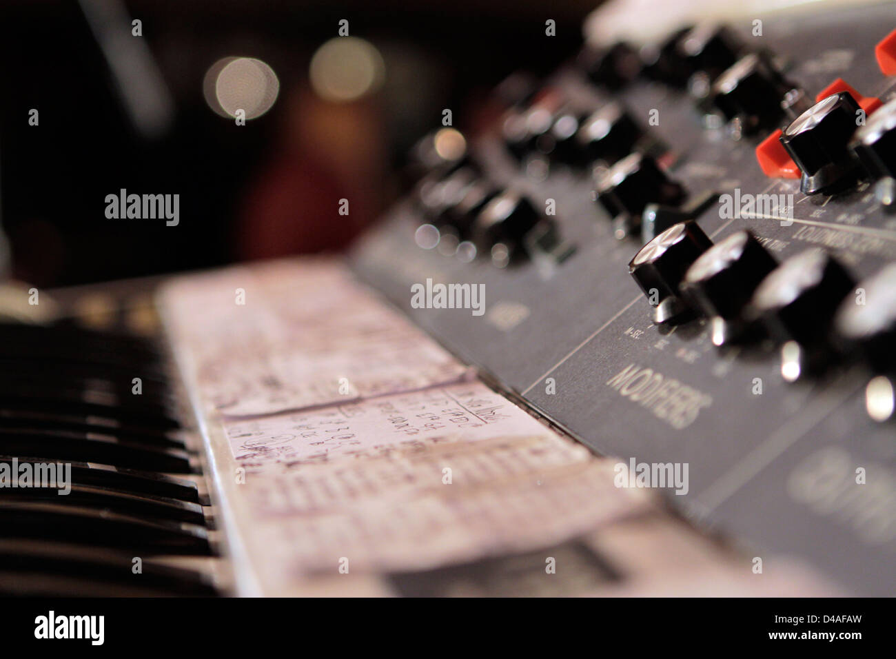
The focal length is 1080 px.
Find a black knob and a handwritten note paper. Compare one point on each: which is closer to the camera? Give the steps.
Black knob: pixel (802, 309), depth ≈ 19.0 cm
Handwritten note paper: pixel (380, 425), depth ≈ 24.4 cm
Compare the depths: 19.0 < 24.4
Closer: black knob
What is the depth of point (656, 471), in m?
0.20
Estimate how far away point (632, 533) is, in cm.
18.6
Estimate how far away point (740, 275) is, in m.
0.21
